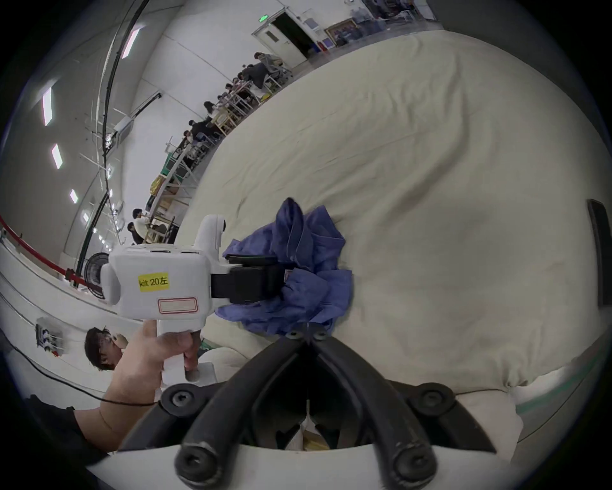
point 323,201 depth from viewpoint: 30.5 cm
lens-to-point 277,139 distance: 55.4 cm
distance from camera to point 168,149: 754.6 cm
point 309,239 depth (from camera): 23.7 cm
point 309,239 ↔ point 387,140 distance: 22.9 cm
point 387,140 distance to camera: 26.8 cm
